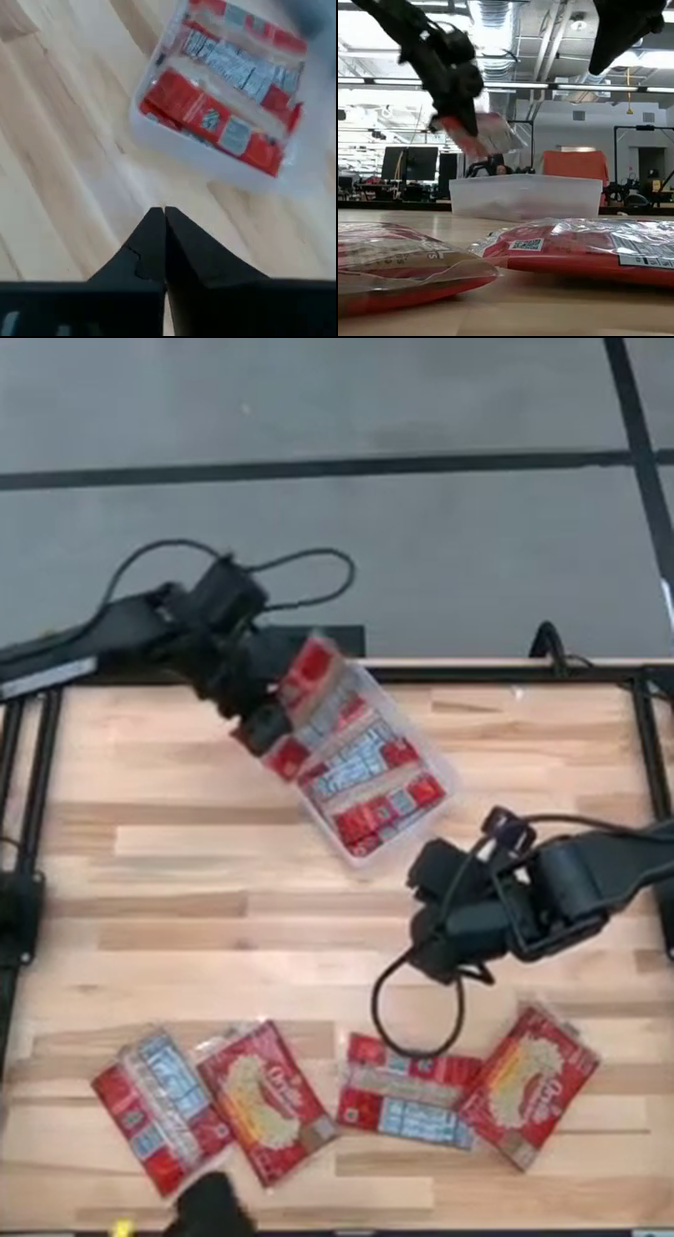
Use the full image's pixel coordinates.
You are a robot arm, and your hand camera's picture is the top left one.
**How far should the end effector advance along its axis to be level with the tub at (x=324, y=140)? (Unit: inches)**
Still 10 in.

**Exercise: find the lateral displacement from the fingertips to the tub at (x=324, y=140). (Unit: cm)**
Roughly 22 cm to the right.

